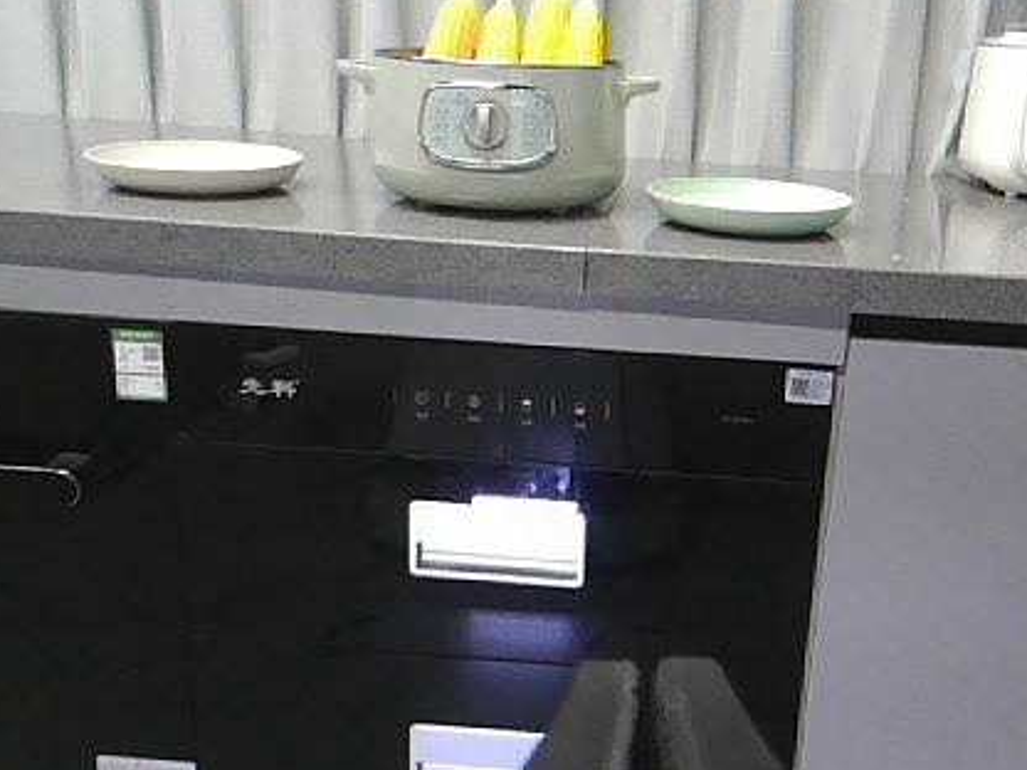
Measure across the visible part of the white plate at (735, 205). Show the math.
Real span ≈ 17.7 cm
Endpoints: (652, 199), (846, 213)
Span in pixels = √((846 − 652)² + (213 − 199)²) = 195 px
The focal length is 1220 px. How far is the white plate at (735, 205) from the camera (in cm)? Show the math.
Depth = focal length × real span ÷ span in pixels = 1220 × 17.7 ÷ 195 = 110.7 cm
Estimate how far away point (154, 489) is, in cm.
112.8
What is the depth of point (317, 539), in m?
1.137
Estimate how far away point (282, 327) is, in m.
1.065
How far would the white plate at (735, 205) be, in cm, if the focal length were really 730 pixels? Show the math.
Depth = focal length × real span ÷ span in pixels = 730 × 17.7 ÷ 195 = 66.3 cm
